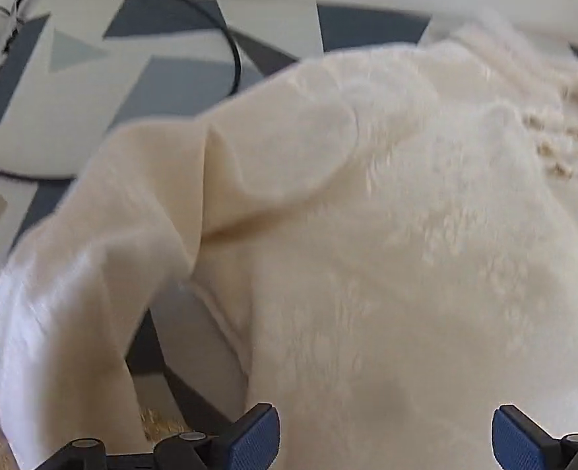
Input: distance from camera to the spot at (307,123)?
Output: 29.7 cm.
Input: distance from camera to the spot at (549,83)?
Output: 34.1 cm.
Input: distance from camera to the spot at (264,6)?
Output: 43.0 cm.
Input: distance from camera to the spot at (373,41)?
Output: 39.8 cm.
